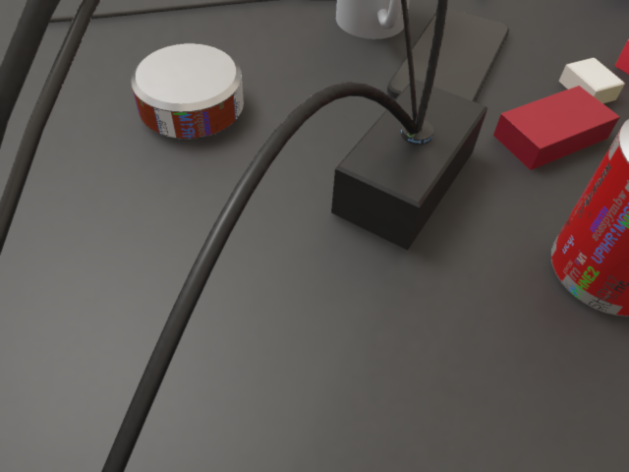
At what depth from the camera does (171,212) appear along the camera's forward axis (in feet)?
1.31

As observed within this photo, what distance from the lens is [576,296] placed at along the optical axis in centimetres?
36.2

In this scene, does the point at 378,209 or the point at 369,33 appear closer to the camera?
the point at 378,209

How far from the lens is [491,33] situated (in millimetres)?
542

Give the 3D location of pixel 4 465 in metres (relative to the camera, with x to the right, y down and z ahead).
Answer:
(-0.158, 0.117, 0.291)

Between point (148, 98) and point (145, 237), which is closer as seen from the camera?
point (145, 237)

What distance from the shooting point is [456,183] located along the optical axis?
16.86 inches

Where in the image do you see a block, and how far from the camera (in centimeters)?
[554, 127], 43.7 centimeters

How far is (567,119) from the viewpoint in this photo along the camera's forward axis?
44.4 cm

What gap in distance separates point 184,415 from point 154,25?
1.277ft

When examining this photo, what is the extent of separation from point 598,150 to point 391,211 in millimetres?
205

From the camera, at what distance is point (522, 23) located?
1.876ft

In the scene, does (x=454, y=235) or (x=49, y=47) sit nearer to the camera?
(x=454, y=235)

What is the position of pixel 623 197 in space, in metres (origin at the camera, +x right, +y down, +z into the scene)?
(0.164, -0.021, 0.302)

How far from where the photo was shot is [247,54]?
521mm

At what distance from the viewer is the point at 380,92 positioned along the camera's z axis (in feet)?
1.05

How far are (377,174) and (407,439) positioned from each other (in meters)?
0.16

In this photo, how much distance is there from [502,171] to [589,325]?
137mm
